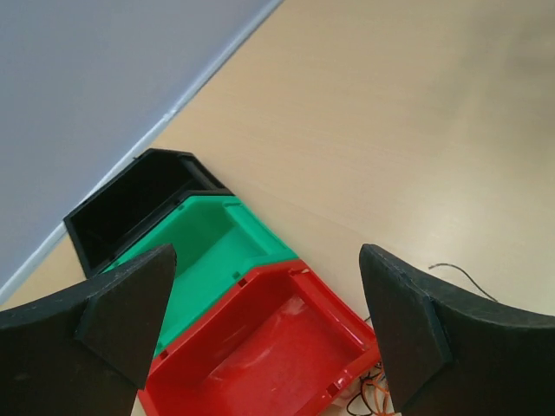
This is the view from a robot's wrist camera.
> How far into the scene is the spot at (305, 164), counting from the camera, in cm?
44.6 cm.
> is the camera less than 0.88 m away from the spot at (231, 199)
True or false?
True.
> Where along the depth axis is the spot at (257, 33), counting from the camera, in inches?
25.8 in.
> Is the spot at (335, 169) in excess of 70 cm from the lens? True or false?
False.
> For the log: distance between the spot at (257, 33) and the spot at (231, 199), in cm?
42.2 cm.
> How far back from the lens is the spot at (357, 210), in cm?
38.6 cm.
